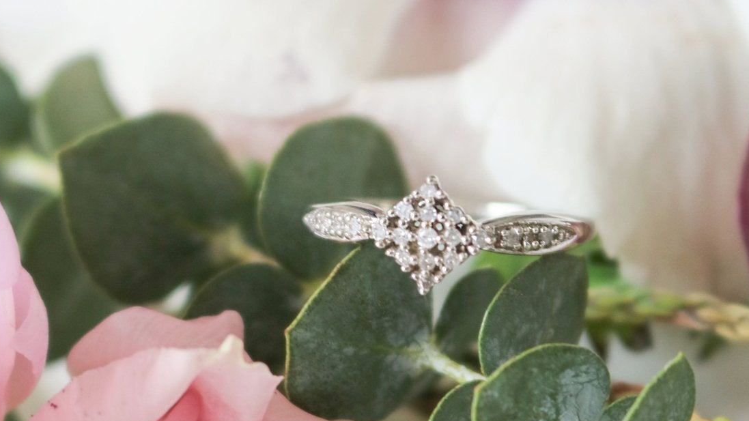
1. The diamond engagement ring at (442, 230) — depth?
0.140 metres
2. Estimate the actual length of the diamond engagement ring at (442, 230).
0.021 metres
